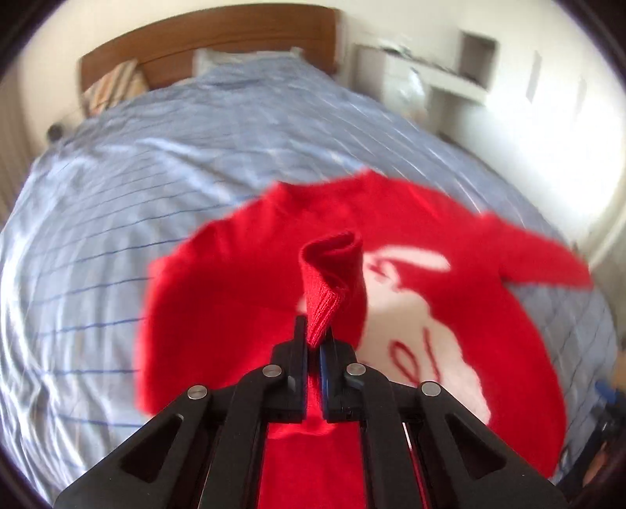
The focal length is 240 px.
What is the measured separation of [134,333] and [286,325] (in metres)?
0.148

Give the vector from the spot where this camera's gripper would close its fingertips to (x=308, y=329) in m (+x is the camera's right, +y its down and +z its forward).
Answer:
(0.000, -0.004, -0.027)

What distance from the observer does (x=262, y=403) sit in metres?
0.061

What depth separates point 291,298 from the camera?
21.3cm

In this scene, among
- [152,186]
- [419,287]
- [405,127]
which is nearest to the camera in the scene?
[419,287]

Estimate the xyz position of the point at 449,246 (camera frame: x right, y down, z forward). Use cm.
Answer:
(17.0, -1.6, 25.9)

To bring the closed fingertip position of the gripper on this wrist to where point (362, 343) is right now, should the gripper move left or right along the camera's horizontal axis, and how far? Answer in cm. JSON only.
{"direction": "right", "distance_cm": 4.3}

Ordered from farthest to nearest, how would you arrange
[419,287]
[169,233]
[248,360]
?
[169,233] → [419,287] → [248,360]

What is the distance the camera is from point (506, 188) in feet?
1.167

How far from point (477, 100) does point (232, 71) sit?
1877 mm

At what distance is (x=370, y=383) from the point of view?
67 mm

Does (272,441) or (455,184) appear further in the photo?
(455,184)

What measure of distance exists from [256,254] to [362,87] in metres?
1.754

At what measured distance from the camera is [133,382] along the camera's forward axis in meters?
0.146

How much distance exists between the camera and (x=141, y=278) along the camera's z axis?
215mm

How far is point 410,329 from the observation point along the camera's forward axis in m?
0.191

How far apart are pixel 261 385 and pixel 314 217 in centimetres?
23.2

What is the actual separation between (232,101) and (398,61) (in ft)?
3.610

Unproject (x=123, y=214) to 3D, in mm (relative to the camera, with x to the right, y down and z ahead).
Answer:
(-282, -68, 282)

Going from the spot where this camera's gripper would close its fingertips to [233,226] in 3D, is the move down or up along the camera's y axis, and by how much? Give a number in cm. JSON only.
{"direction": "up", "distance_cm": 7.2}

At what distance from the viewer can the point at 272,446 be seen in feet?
0.409

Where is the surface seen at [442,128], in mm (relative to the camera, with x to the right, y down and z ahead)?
(1408, -1387, 2005)

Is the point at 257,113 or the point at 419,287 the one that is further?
the point at 257,113

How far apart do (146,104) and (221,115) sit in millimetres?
502

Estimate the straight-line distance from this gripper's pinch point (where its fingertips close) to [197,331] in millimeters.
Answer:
96

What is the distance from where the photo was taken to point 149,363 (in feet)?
0.486

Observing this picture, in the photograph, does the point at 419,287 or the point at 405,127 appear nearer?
the point at 419,287
